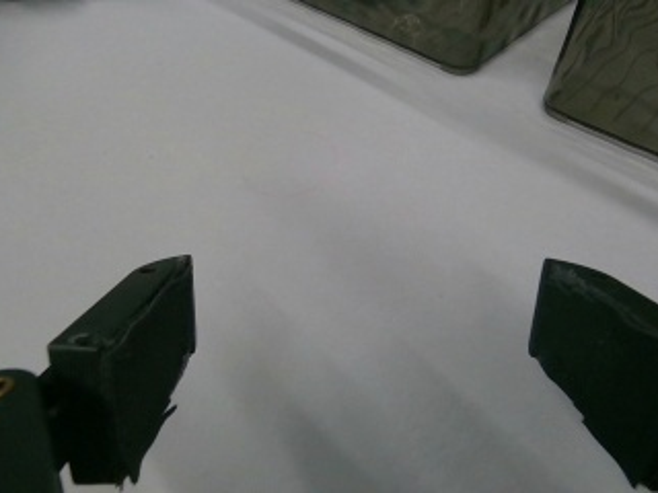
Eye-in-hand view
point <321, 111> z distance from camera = 19.7 cm
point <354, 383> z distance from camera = 12.4 cm
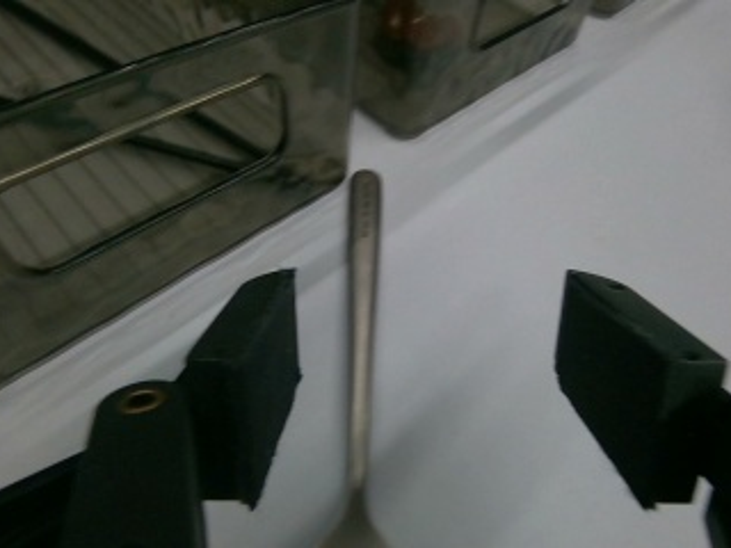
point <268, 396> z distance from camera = 8.1 cm
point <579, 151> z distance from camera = 22.8 cm
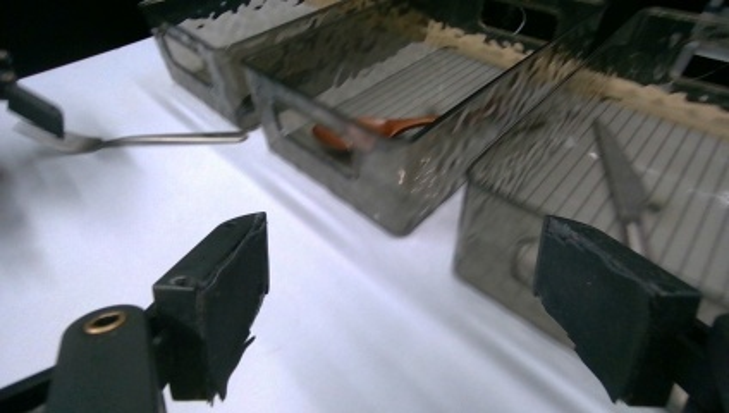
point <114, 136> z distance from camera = 34.1 cm
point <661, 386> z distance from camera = 6.6 cm
